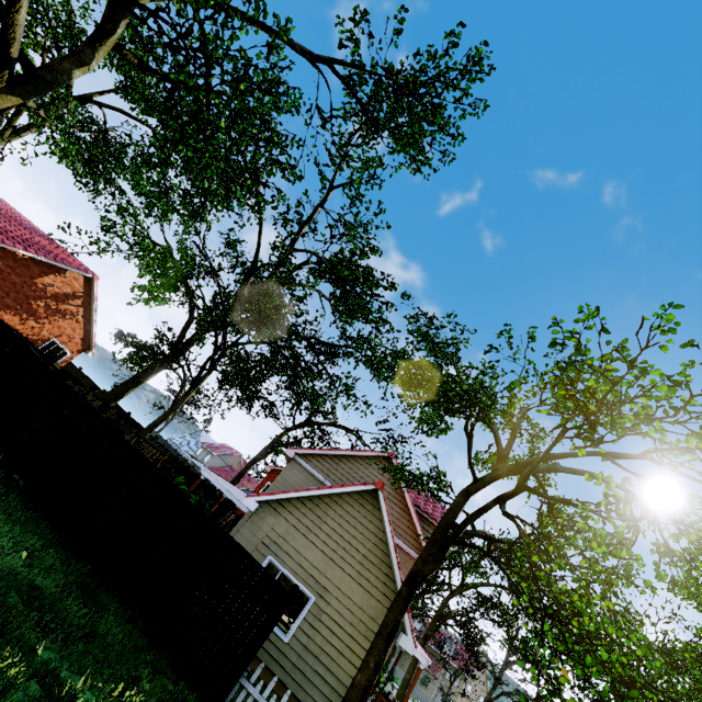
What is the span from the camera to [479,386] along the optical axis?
11.1 metres

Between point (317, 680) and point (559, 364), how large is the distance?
11.2 m

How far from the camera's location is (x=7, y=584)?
18.1ft

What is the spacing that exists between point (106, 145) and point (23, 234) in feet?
90.5

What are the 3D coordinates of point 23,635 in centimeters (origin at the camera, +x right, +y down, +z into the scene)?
(-471, 410, 505)

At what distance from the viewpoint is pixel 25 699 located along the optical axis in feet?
14.1

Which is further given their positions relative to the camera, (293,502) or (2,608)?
(293,502)

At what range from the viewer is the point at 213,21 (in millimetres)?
5086

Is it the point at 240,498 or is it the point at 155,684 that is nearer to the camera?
the point at 155,684

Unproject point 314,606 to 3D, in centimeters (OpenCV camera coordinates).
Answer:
(-116, 808, 1112)

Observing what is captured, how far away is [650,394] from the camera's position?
209 inches

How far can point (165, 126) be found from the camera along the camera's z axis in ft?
19.6

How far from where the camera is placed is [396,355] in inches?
428

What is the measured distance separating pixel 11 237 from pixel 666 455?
26897 millimetres

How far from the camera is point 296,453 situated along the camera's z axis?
721 inches

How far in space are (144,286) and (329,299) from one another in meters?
16.8

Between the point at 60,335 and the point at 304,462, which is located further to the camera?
the point at 60,335

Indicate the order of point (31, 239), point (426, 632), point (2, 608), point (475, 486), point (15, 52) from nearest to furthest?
1. point (2, 608)
2. point (15, 52)
3. point (475, 486)
4. point (31, 239)
5. point (426, 632)

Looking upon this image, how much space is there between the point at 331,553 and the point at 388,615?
11.0 ft

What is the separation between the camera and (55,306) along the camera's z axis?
21.1 meters

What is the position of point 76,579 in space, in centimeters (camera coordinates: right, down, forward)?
(-552, 459, 705)

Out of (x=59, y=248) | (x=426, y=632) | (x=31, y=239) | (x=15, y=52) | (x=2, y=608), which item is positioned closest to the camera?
(x=2, y=608)

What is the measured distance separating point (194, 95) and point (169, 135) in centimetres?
78
